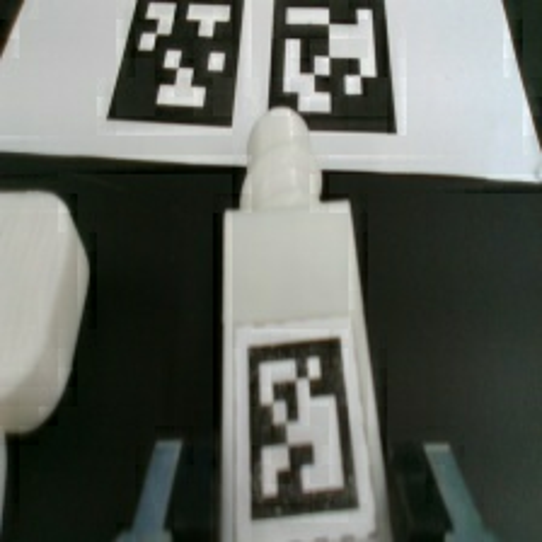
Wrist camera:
Prompt: Camera-wise, the spot at pixel x=339, y=194 or the spot at pixel x=139, y=64, which is closer?
Response: spot at pixel x=339, y=194

Prompt: Camera-wise, the spot at pixel x=32, y=373 or the spot at pixel x=339, y=117, which is closer?
Response: spot at pixel x=32, y=373

Prompt: Camera-wise, the spot at pixel x=410, y=175 or the spot at pixel x=124, y=344, which is closer?
Response: spot at pixel x=124, y=344

